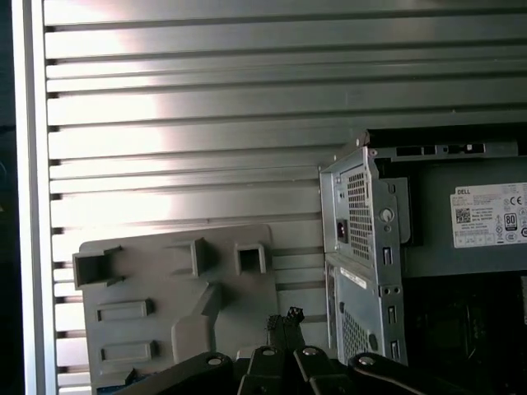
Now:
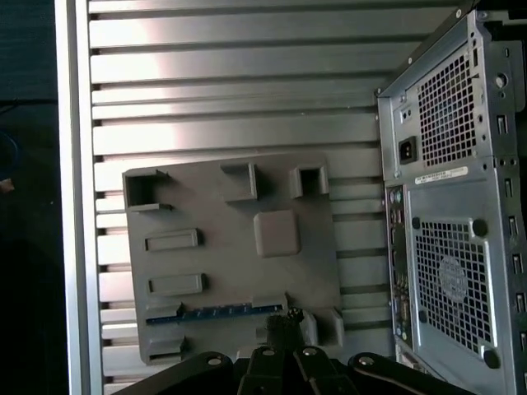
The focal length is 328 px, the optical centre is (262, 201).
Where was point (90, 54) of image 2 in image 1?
[49, 131]
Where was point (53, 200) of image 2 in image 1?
hidden
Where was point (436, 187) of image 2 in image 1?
[353, 284]
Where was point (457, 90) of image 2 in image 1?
hidden
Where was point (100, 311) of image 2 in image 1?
[58, 375]
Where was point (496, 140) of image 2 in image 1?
[381, 270]
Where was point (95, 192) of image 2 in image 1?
[53, 263]
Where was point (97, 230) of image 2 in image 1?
[55, 298]
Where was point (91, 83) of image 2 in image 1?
[49, 159]
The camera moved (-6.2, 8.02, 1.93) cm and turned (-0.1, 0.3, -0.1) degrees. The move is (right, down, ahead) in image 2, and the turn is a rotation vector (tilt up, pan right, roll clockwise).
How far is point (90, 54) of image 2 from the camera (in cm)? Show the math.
In image 1: (49, 131)
Lens distortion: small
With the camera's turn undone = (49, 131) rotated by (0.1, -0.3, 0.1) degrees = (47, 130)
Shift in y = 130 − 54 = 76 px
Pixels from centre = 130 − 201 = -71 px
Depth = (focal length × move down − pixels from centre × move ahead) ÷ shift = (328 × 8.02 − (-71) × 1.93) ÷ 76 = (2630.56 − (-137.03)) ÷ 76 = 2767.59 ÷ 76 = 36.4 cm
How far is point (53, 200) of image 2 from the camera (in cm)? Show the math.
In image 1: hidden, so can't triangulate
Depth by eye ≈ 115.9 cm
